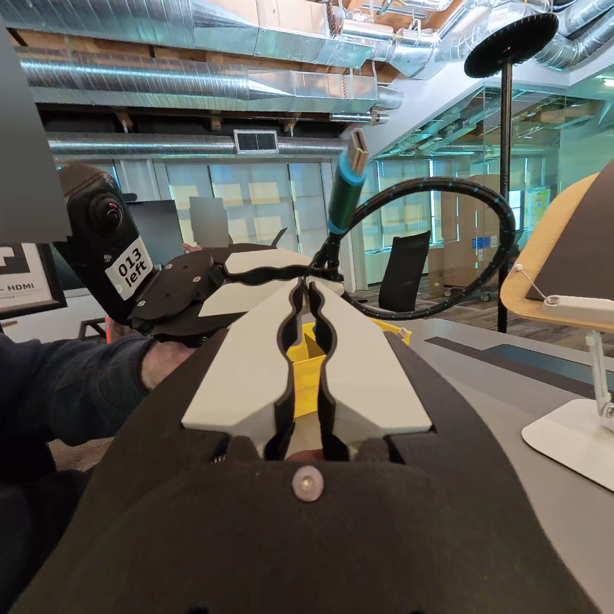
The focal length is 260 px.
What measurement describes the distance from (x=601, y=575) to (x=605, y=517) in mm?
61

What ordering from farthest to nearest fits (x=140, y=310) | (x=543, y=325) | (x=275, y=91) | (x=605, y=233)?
1. (x=275, y=91)
2. (x=543, y=325)
3. (x=605, y=233)
4. (x=140, y=310)

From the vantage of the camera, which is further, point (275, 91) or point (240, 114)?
point (240, 114)

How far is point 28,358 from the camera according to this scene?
11.72 inches

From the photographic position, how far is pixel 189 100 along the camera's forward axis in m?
2.783

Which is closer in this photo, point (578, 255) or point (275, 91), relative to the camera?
point (578, 255)

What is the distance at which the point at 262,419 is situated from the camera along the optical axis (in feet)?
0.220

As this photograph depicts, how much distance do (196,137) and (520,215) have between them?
17.065 ft

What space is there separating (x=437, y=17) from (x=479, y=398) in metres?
4.026

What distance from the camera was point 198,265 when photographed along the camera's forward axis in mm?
198

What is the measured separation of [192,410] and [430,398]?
2.52 inches

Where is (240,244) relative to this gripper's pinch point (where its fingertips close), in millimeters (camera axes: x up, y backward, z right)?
(36, -57, -54)

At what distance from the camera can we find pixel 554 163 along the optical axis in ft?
12.774

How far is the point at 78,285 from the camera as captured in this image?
330.8 cm

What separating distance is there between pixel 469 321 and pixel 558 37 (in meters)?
2.701

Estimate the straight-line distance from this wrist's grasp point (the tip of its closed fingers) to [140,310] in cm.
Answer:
12.0

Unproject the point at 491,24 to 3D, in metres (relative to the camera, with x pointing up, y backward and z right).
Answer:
(2.440, -2.228, 1.591)

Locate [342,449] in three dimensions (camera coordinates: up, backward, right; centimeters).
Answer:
(-18.9, -34.2, 4.7)

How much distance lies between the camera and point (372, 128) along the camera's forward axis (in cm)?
421.4

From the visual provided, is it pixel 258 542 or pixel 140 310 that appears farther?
pixel 140 310

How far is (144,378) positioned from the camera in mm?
242

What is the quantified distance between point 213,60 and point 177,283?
3.844 metres

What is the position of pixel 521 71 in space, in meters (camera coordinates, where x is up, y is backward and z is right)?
(2.444, -2.669, 2.219)

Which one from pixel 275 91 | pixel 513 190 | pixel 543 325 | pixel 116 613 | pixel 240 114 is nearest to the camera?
pixel 116 613

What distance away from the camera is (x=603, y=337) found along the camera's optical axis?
2.038 meters

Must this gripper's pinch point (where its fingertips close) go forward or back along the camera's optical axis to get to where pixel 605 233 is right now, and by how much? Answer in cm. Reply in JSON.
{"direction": "forward", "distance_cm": 14.8}

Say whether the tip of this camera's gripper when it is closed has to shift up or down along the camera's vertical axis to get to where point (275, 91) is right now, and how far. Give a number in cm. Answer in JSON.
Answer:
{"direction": "up", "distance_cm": 239.9}
